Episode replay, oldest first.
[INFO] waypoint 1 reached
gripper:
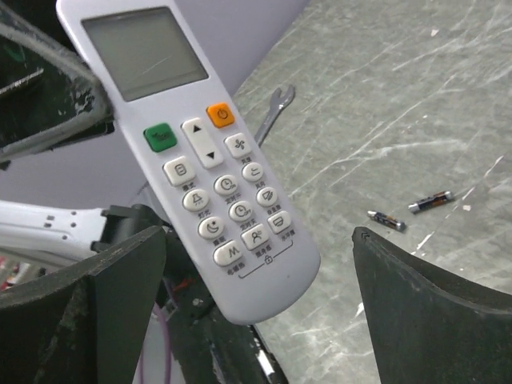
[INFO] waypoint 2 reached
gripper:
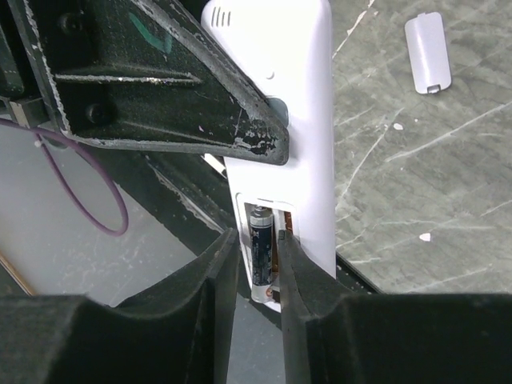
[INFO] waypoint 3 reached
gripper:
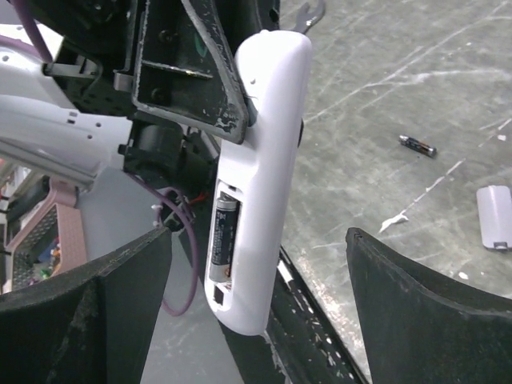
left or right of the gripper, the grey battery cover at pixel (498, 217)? right
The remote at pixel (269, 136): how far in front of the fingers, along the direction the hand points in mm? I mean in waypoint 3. roughly 28 mm
